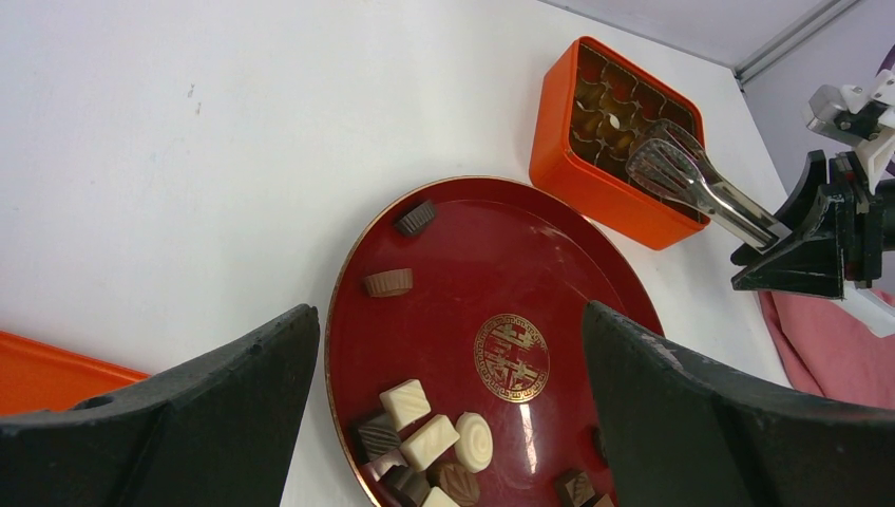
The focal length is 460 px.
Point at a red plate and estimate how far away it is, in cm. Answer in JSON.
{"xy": [511, 261], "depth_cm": 39.8}
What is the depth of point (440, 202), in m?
0.383
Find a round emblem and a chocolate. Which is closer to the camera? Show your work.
Round emblem: at (511, 345), depth ≈ 36.4 cm
Chocolate: at (449, 474), depth ≈ 29.2 cm
Compare the depths: 29.2 < 36.4
Closer to the camera: chocolate
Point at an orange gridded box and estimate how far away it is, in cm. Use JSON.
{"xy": [604, 99], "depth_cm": 49.4}
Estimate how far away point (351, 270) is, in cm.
31.7
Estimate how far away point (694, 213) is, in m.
0.462
